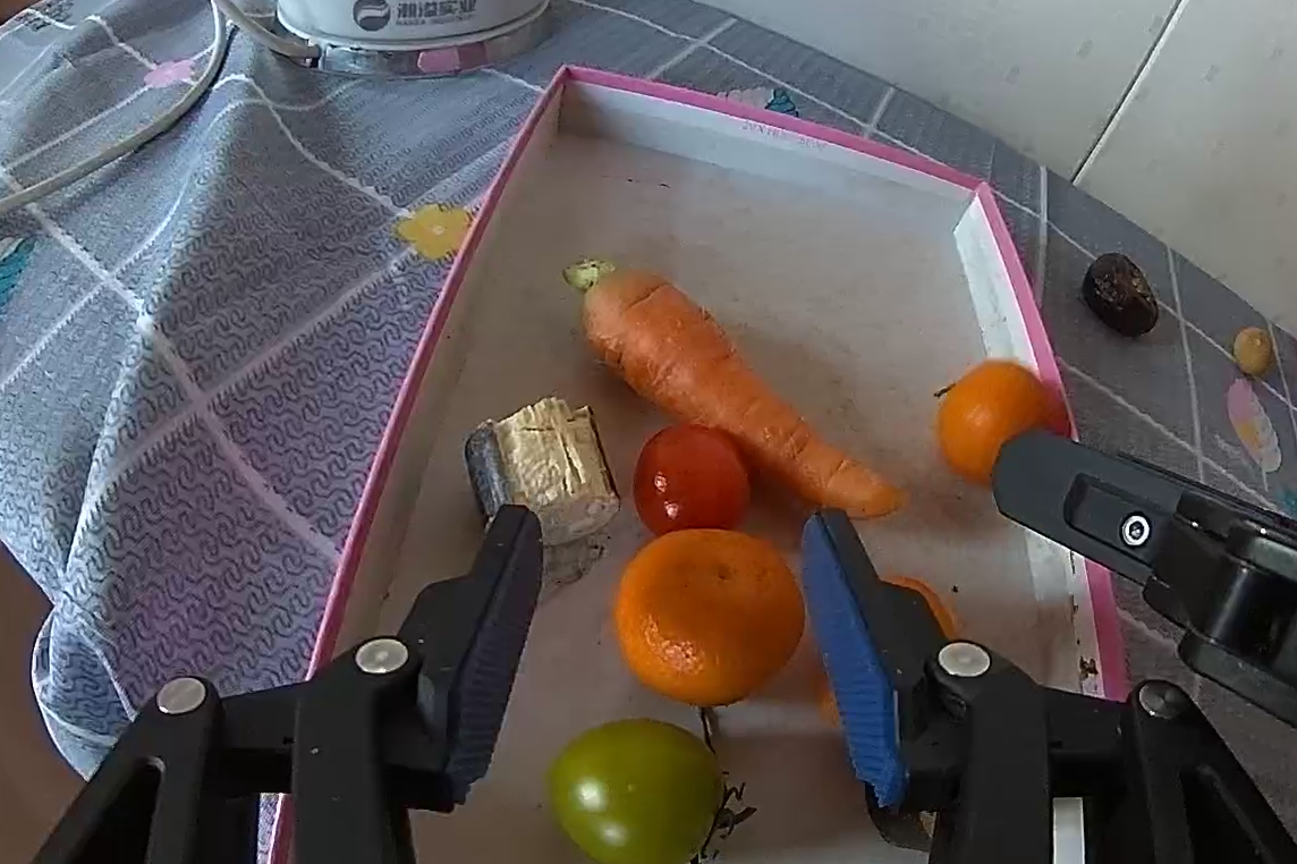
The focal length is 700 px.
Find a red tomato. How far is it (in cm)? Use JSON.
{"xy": [693, 480], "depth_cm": 16.1}
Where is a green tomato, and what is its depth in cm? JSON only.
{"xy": [636, 797], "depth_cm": 10.5}
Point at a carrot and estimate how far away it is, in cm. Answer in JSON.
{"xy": [732, 389], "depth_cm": 17.9}
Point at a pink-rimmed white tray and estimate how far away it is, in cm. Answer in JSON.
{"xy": [449, 287], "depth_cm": 17.4}
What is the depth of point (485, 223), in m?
0.199
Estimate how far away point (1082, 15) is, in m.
0.316
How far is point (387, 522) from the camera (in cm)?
14.1
